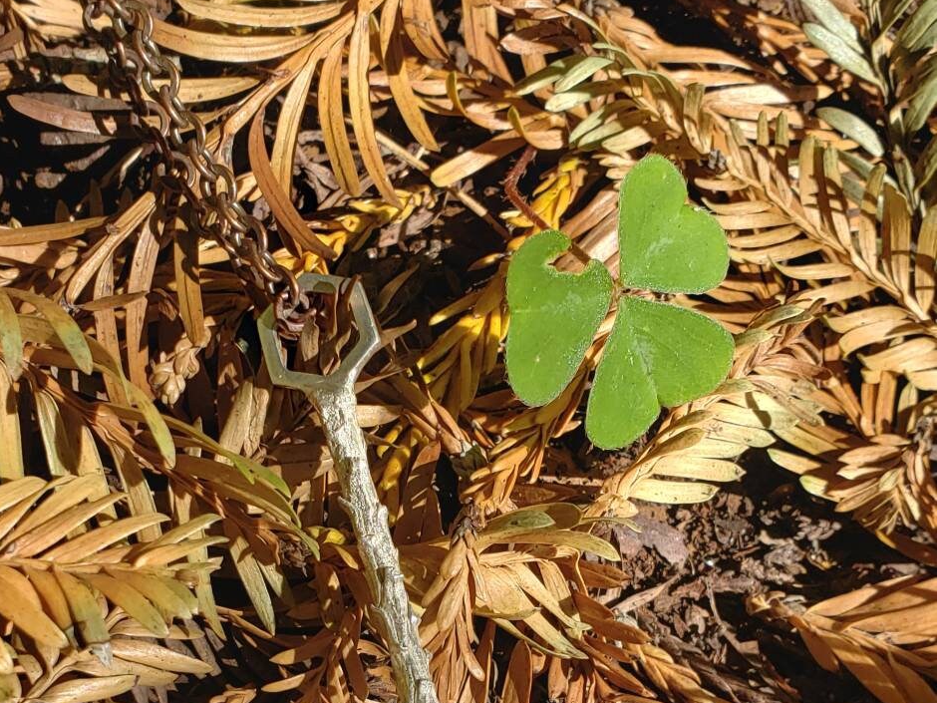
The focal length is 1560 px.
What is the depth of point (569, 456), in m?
0.195
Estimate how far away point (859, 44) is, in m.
0.194
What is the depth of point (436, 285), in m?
0.203
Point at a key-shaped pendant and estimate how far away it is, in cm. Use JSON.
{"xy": [390, 595], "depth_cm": 16.1}
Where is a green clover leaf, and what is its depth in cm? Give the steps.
Location: (642, 324)
Endpoints: (542, 406), (684, 179)
Apparent size = √((684 - 542)² + (406 - 179)²) = 268 px
Actual size ≈ 2.9 cm
Depth = focal length × actual size / apparent size = 1560 × 2.9 / 268 = 16.9 cm
